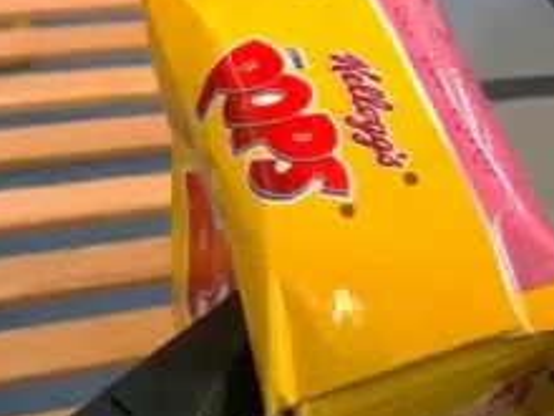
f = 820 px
The camera depth at the surface at (54, 334) is 24.3 cm.
The distance from the camera to the surface at (545, 268) comes out to 8.4 cm.
Comparing the surface at (96, 170) with the surface at (343, 94), the nearer to the camera is the surface at (343, 94).
The distance between the lens and the surface at (273, 51) is 9.9 cm.
From where the picture was taken, the surface at (484, 308) is about 8.1 cm away.
From where the picture was taken, the surface at (298, 18) is about 10.2 cm away.
The estimated distance from the surface at (96, 170) to the surface at (298, 18) is 20.6 cm.
